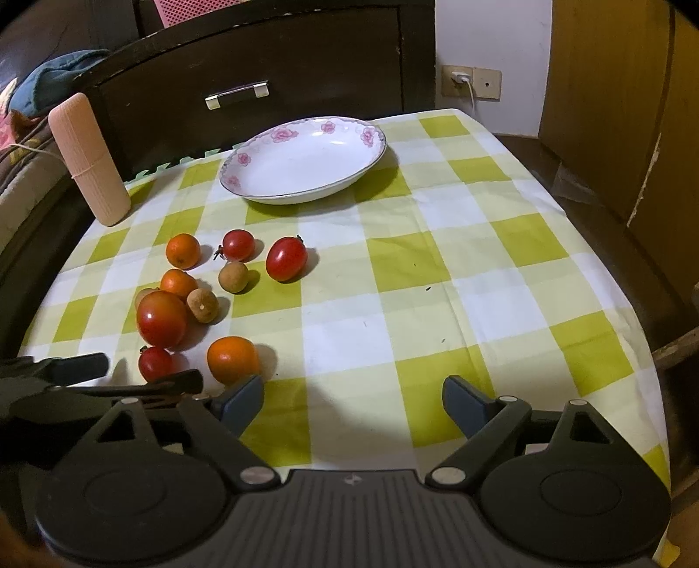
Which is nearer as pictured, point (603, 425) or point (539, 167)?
point (603, 425)

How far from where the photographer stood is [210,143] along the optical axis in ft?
1.388

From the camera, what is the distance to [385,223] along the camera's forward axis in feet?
0.925

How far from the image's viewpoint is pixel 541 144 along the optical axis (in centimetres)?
77.5

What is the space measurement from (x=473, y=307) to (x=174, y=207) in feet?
1.156

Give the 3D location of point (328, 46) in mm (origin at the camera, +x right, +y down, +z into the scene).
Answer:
(-31, -338, 328)

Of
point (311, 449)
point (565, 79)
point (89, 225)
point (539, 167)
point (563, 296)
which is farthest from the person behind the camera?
point (539, 167)

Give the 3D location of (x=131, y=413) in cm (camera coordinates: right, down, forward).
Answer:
(-6.0, 3.0, 7.1)

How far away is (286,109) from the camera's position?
0.397m

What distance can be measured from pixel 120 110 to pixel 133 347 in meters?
0.401

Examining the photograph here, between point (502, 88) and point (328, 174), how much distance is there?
72.9 cm

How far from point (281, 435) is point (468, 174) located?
306 millimetres

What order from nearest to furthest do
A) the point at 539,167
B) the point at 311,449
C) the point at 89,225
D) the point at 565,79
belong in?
the point at 311,449, the point at 89,225, the point at 565,79, the point at 539,167

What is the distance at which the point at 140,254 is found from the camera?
0.980ft

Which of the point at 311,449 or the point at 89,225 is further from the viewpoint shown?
the point at 89,225

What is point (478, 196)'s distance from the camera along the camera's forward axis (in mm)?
291

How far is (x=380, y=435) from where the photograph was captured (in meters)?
0.173

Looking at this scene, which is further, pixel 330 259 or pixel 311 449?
pixel 330 259

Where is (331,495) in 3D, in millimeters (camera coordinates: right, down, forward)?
(-4, 35, 52)

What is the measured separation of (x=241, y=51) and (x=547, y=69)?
0.831 metres

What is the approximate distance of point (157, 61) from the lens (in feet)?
0.986

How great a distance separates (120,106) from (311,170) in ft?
1.152

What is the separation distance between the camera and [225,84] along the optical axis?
0.354 metres
